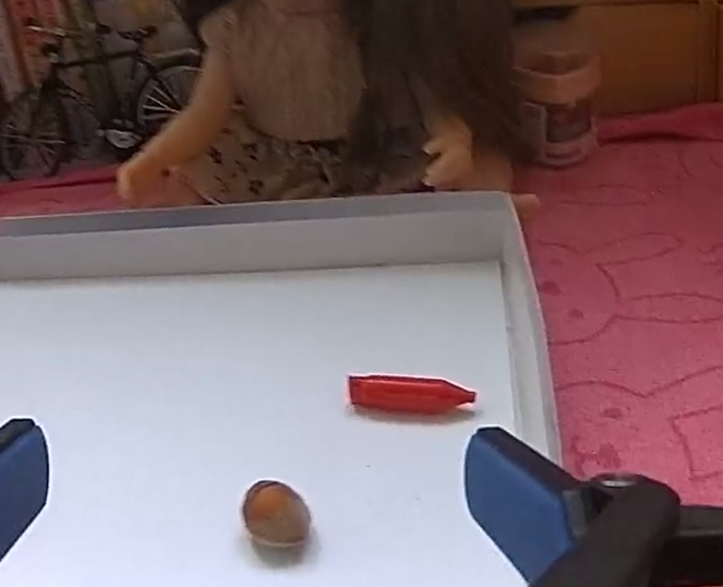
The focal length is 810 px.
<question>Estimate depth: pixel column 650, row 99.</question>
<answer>about 47.6 cm</answer>
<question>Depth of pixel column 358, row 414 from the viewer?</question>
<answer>about 29.3 cm</answer>
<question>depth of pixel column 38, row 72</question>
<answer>about 50.8 cm</answer>
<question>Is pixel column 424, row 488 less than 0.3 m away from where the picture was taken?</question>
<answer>yep</answer>
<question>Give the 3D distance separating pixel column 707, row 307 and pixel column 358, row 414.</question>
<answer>about 15.7 cm</answer>
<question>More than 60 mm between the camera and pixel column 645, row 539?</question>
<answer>yep</answer>
